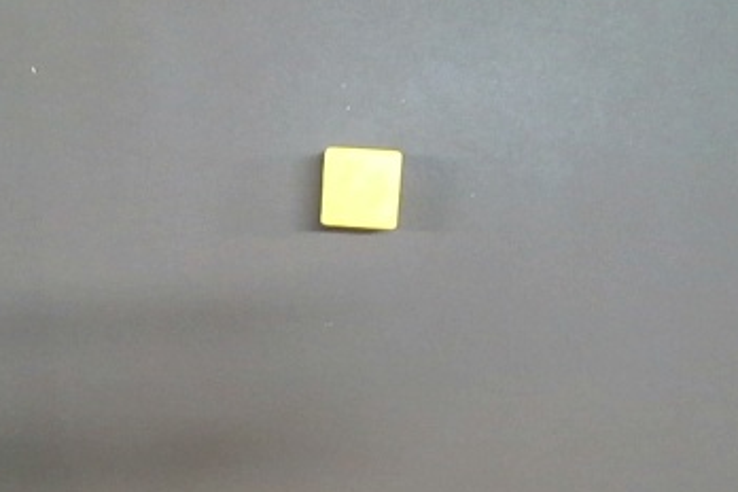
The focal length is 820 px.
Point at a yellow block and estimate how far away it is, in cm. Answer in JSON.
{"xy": [359, 181], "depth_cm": 52.3}
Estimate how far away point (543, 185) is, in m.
0.569
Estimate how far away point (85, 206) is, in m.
0.575
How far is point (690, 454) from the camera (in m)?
0.611
